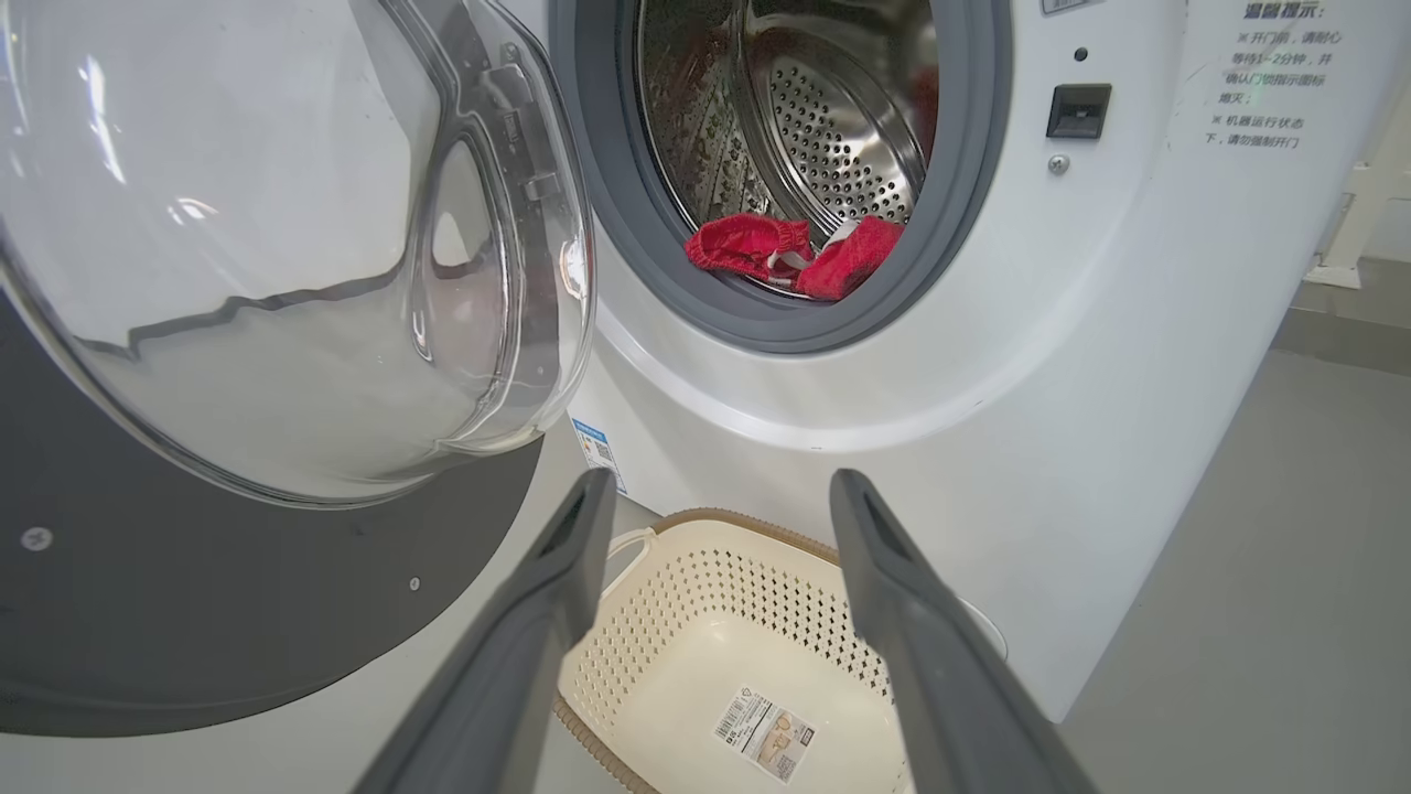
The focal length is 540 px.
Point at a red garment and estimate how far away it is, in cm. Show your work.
Position in the image: (854, 255)
Edge pixels: (811, 295), (889, 222)
Span in pixels = √((889 − 811)² + (295 − 222)²) = 107 px
Actual span ≈ 7.9 cm
Depth = focal length × actual span / span in pixels = 540 × 7.9 / 107 = 39.9 cm
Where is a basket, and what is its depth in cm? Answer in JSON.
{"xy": [722, 679], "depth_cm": 51.5}
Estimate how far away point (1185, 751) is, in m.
0.409
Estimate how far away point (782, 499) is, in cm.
49.7
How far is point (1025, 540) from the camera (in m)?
0.348
